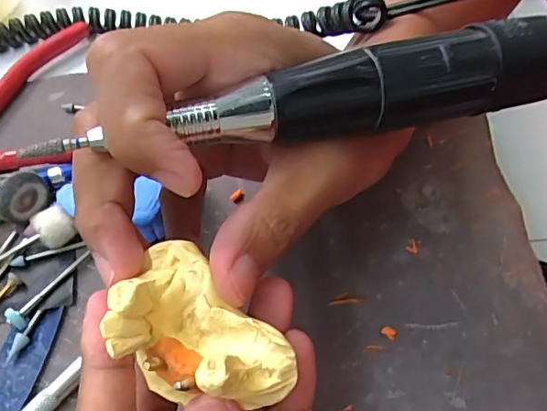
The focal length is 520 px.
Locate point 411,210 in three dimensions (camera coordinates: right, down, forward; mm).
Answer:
(64, 3, 247)

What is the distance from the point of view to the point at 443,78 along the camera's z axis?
160 millimetres

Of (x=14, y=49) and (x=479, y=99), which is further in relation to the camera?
(x=14, y=49)

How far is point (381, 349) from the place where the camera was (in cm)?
20.9

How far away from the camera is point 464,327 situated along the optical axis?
0.216 m

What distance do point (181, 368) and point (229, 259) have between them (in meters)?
0.033

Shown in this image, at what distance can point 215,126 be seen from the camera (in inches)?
5.99

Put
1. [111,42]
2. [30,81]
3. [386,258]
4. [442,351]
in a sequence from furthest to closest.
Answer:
1. [30,81]
2. [386,258]
3. [442,351]
4. [111,42]

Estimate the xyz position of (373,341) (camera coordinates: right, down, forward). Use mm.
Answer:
(40, 55, 210)

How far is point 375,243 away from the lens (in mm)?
235

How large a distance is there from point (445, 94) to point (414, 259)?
9.1 cm

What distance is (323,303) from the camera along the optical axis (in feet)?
0.715

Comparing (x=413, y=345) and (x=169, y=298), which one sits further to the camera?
(x=413, y=345)

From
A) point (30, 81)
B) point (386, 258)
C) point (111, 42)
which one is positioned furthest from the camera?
point (30, 81)

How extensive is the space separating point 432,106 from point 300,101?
0.043m

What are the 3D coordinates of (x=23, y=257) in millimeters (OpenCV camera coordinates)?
(-110, 23, 222)

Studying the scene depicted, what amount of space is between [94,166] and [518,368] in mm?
175

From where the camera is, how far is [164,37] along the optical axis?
14.0 cm

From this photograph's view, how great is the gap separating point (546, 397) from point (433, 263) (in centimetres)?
6.6

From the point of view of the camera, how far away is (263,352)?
0.454 ft

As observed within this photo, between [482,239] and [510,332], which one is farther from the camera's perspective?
[482,239]

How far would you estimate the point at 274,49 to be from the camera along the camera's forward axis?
0.159 meters

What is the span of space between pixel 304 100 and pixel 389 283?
0.349 feet
